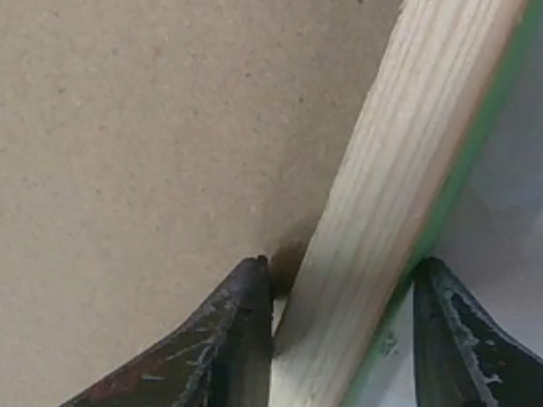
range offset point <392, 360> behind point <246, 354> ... 5 cm
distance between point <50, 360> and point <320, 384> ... 7 cm
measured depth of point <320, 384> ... 15 cm
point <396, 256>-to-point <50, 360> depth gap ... 6 cm
